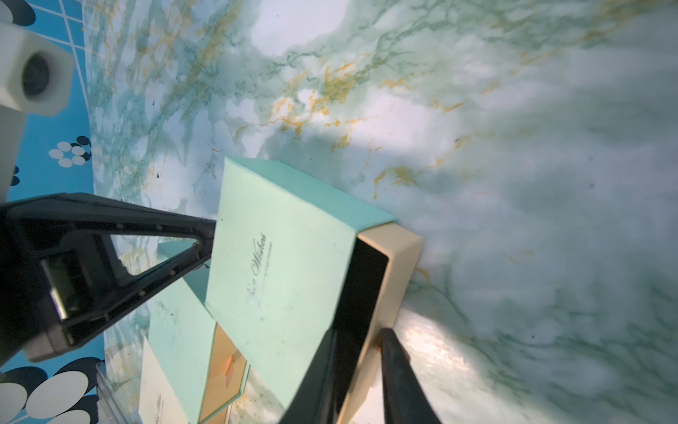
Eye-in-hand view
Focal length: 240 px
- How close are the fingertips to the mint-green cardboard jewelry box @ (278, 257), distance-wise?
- Approximately 0.047 m.
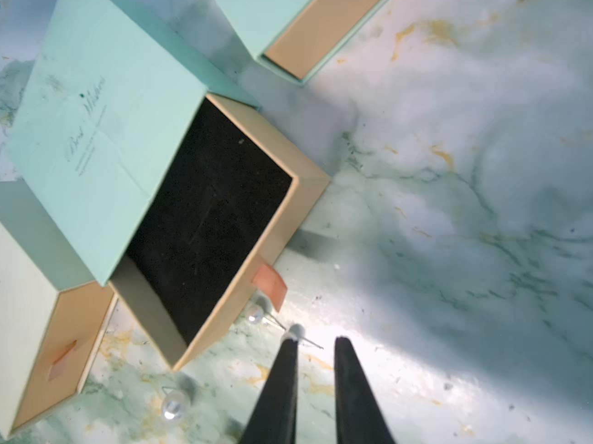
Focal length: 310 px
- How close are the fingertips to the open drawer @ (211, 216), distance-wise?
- Approximately 0.059 m.
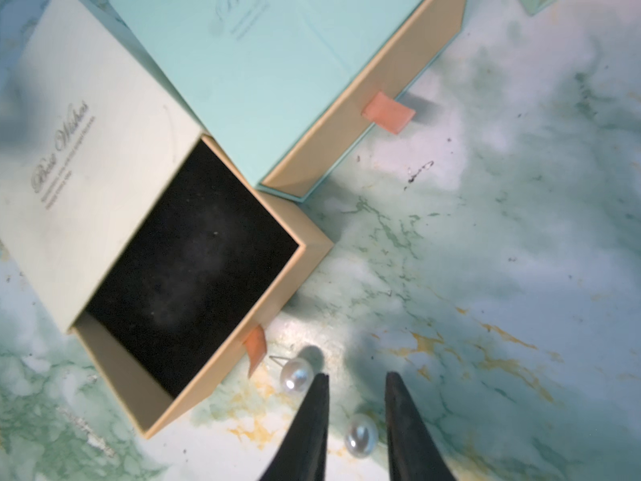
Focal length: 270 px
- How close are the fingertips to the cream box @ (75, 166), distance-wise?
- Approximately 0.131 m.
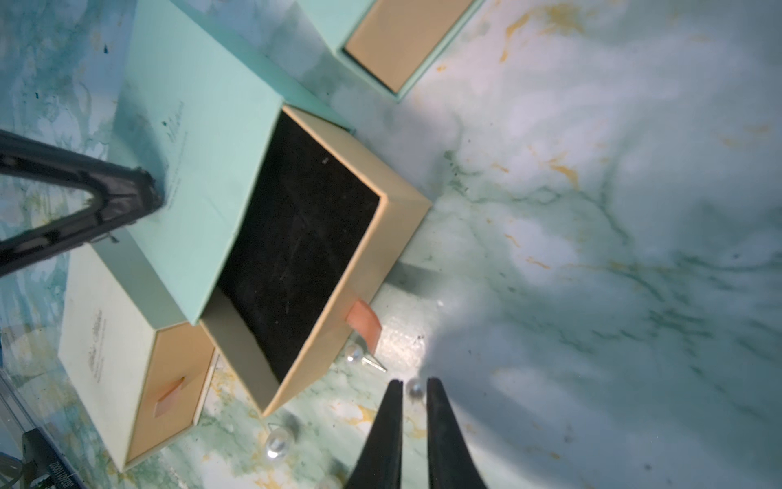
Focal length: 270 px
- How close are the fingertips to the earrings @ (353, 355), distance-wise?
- Approximately 0.028 m.
